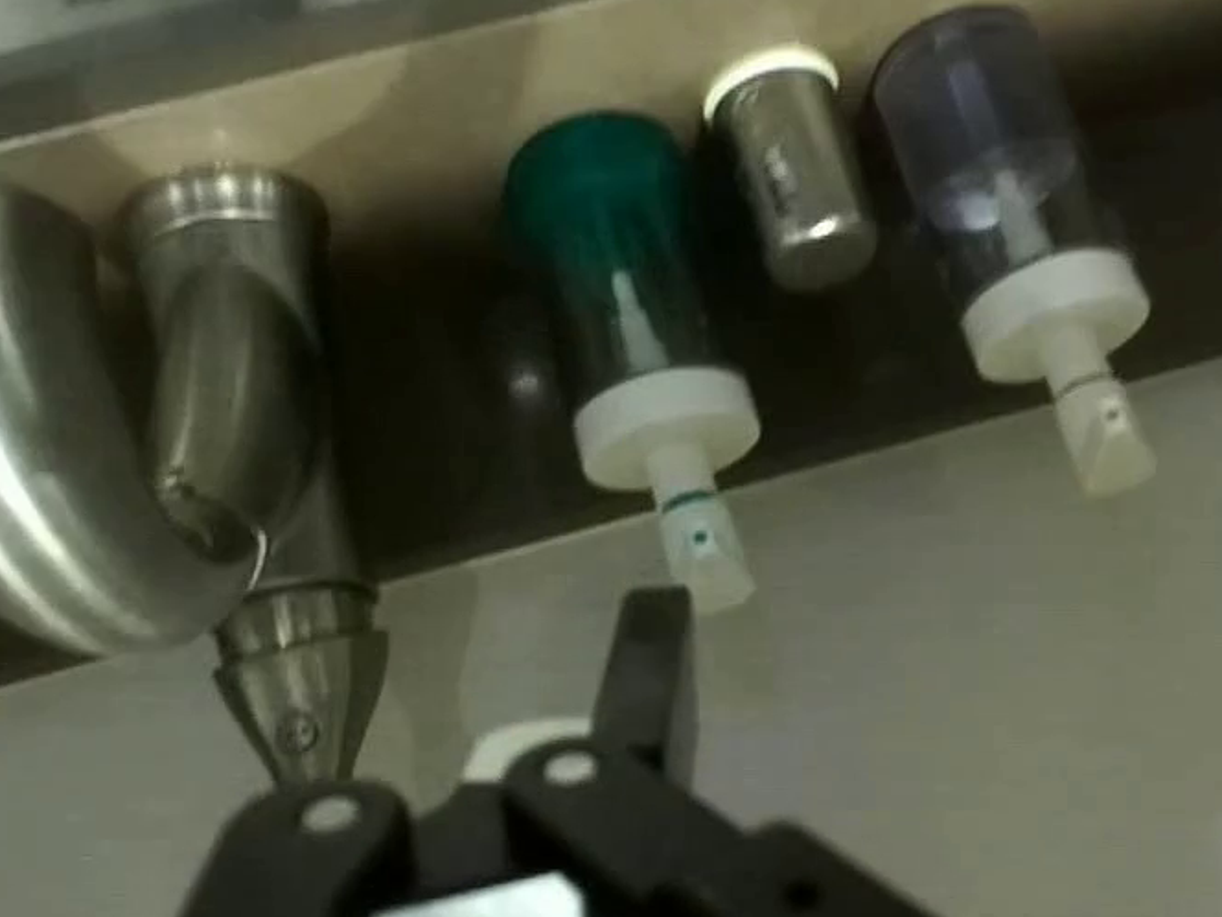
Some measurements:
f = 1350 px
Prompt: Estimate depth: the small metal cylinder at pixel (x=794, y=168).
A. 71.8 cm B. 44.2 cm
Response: B

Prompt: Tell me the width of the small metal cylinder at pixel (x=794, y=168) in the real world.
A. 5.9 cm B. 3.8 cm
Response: B

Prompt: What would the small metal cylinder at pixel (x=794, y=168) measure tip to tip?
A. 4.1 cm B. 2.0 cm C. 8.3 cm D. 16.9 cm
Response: C

